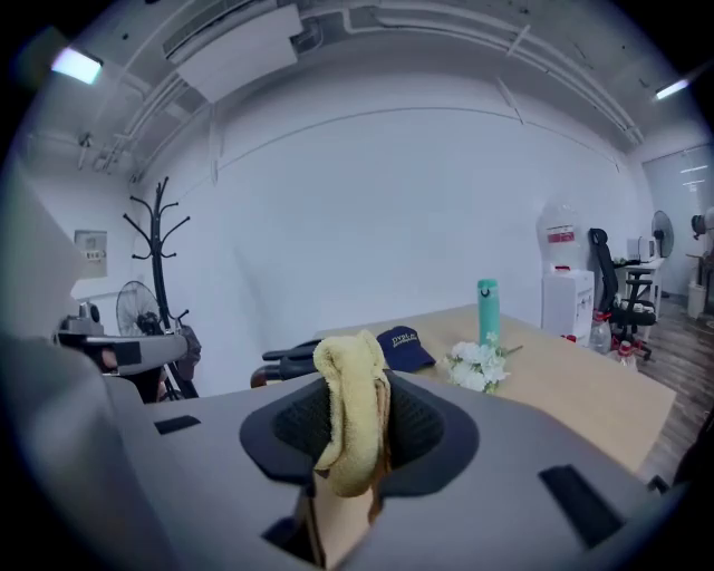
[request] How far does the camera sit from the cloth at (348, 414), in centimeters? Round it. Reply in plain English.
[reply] The cloth at (348, 414) is at a depth of 8 cm.
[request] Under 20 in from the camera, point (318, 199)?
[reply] no
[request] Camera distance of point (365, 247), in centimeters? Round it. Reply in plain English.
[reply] Looking through the camera, point (365, 247) is about 102 cm away.
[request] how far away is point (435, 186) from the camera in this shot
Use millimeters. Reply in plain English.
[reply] The camera is separated from point (435, 186) by 948 mm.
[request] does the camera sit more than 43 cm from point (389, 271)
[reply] yes
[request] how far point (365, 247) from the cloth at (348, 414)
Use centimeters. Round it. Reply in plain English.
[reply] The vector from point (365, 247) to the cloth at (348, 414) has a length of 98 cm.
